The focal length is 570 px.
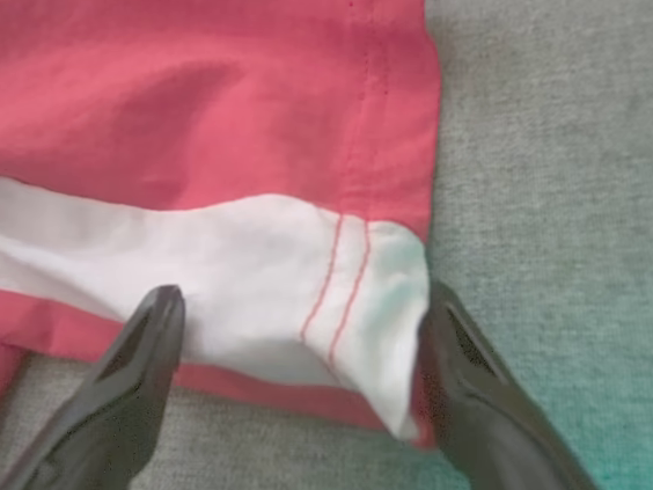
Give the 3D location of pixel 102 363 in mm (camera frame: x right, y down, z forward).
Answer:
(-35, 18, 86)

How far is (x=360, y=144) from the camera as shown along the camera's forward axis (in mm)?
123

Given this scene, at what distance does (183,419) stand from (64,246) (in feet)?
0.162

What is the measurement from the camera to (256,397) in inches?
4.14

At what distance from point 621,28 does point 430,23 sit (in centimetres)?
4.3

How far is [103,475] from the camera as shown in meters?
0.071

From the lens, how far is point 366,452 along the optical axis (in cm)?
9.6

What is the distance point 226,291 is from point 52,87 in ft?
0.267

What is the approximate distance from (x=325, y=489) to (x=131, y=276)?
58 millimetres

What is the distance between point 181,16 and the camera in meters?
0.144

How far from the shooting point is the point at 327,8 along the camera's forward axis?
0.433 feet

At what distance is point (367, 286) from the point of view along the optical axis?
9.4cm

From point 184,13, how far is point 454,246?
0.299 feet

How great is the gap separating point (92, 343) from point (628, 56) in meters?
0.127

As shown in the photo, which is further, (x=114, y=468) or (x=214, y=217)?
(x=214, y=217)

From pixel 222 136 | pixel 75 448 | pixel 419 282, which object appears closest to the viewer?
pixel 75 448

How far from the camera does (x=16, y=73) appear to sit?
15.0 cm

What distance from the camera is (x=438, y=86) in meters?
0.129

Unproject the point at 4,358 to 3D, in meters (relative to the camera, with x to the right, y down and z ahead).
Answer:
(-0.075, 0.026, 0.127)

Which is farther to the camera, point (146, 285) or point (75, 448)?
point (146, 285)

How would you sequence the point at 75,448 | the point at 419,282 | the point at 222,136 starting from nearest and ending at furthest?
the point at 75,448 < the point at 419,282 < the point at 222,136

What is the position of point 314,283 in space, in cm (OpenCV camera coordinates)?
(-0.2, 0.7, 9.7)
